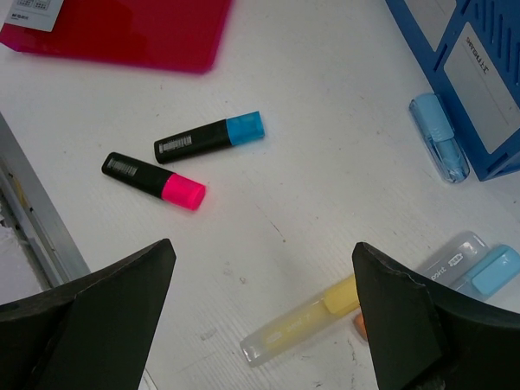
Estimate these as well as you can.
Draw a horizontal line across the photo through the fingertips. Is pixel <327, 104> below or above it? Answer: above
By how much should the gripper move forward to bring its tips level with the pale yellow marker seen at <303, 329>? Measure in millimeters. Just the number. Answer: 13
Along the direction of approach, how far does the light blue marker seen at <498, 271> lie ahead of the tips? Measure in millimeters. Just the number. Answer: 43
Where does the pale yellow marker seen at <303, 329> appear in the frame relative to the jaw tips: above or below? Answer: below
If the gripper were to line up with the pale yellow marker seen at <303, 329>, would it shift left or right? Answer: right
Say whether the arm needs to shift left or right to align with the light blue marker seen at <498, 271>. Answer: right
